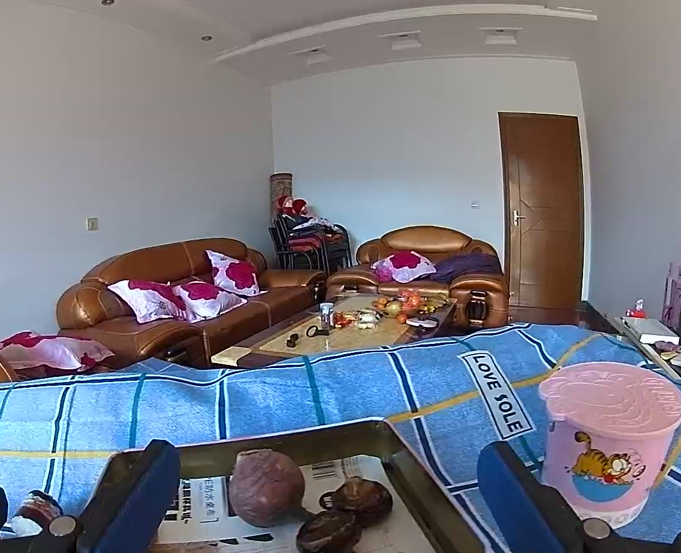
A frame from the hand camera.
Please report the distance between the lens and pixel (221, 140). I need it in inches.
~145.8 in
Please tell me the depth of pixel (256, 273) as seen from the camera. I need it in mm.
~3446 mm
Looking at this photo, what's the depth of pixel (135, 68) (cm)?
~260.8 cm
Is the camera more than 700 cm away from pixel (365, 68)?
no
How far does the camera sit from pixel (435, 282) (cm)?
~319.7 cm
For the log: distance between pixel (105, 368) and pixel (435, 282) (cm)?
~255.7 cm
